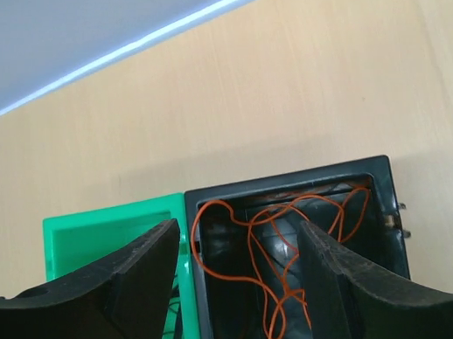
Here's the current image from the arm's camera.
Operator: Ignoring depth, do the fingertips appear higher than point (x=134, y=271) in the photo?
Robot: Yes.
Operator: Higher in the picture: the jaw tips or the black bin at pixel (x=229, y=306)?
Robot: The jaw tips.
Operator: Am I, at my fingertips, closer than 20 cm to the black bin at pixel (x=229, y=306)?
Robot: Yes.
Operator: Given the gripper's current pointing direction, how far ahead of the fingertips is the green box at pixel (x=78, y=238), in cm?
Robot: 5.0
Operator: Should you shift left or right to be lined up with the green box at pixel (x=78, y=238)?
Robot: left
